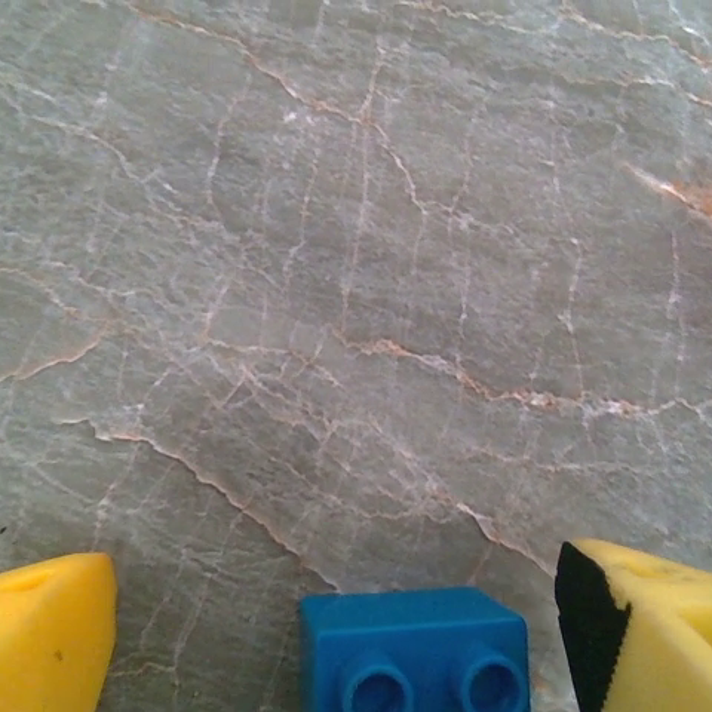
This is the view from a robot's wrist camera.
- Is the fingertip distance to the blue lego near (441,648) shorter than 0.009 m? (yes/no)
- no
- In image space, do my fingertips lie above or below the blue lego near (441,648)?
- above
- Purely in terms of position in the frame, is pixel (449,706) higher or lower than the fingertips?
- lower
